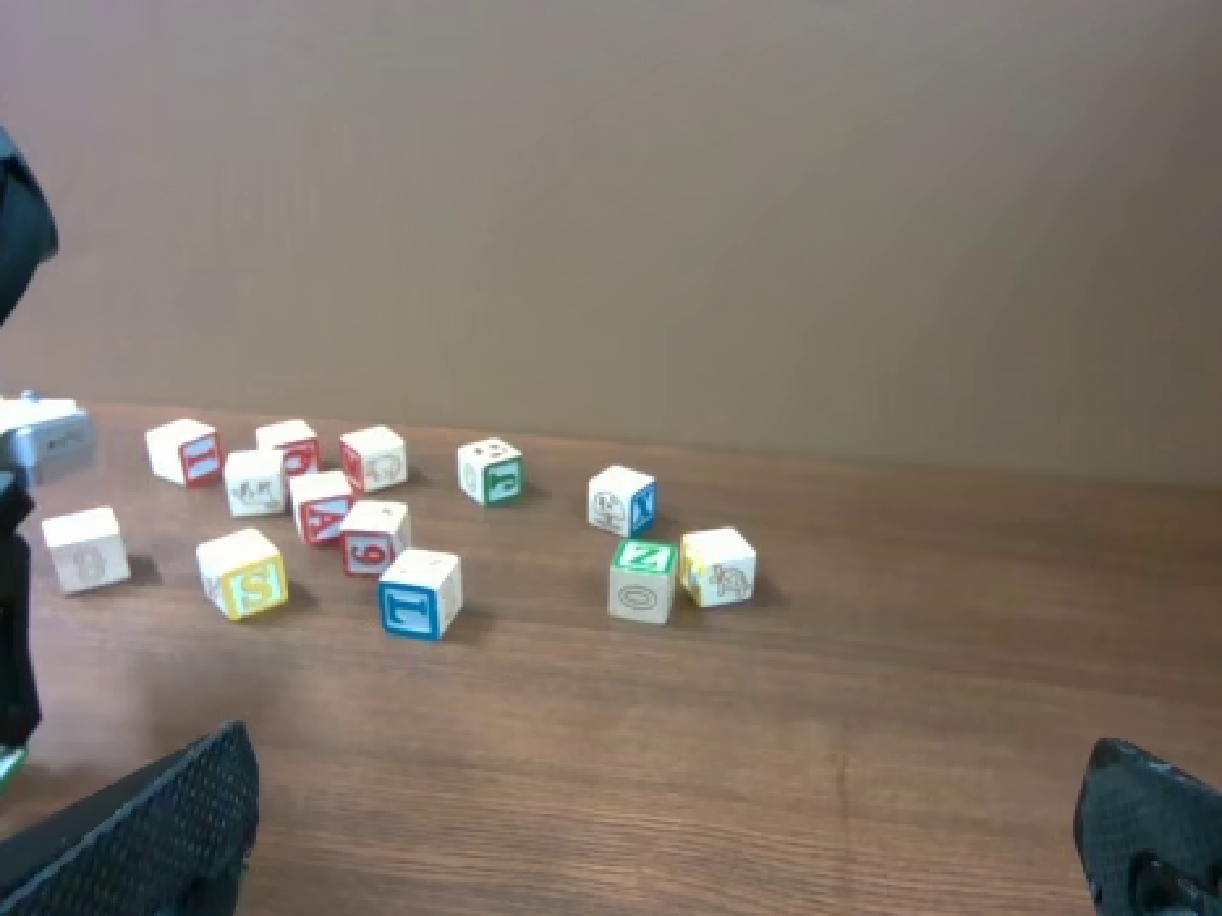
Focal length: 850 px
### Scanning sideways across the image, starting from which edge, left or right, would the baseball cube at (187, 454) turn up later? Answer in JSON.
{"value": "right"}

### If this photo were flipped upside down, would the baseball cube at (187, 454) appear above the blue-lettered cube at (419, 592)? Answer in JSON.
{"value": "no"}

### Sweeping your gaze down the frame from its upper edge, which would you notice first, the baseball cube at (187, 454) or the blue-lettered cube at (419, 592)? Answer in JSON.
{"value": "the baseball cube"}

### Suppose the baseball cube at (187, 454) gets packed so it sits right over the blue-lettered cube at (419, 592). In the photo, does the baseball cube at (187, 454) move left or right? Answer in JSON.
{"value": "right"}

